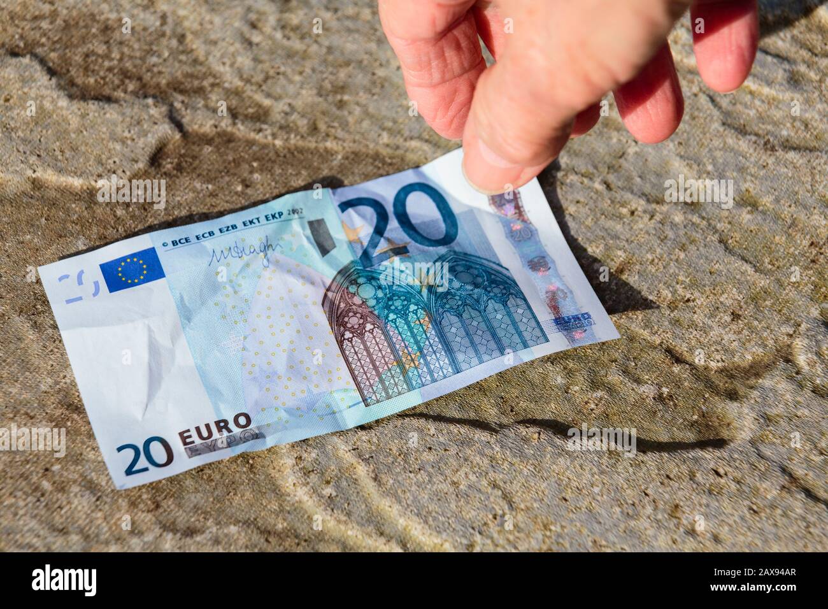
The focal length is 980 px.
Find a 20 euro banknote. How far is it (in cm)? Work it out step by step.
Position in the image: (313, 316)
Edges: (73, 369), (574, 258)
Size in the image = √((574 - 73)² + (369 - 258)²) = 513 px
Physical size ≈ 12.9 cm
Distance from the camera = focal length × physical size / size in the image = 980 × 12.9 / 513 = 24.6 cm
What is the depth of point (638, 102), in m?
0.237
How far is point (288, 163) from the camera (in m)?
0.278
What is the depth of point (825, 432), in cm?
23.1
